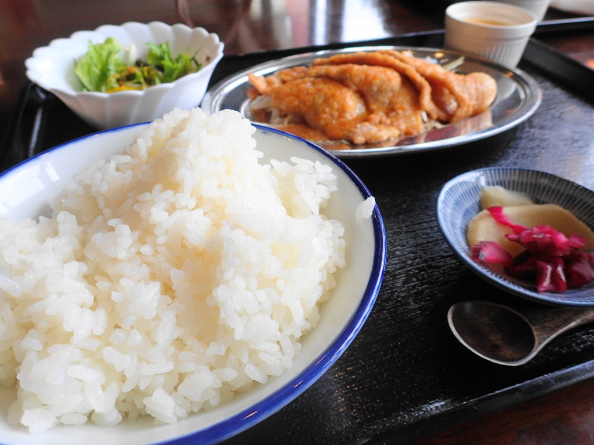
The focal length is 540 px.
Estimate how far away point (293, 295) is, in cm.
21.1
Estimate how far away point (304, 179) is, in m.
0.242
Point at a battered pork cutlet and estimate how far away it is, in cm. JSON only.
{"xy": [368, 97], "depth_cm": 36.7}
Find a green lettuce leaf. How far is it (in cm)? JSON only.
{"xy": [100, 66], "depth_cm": 37.4}
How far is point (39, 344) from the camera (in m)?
0.198
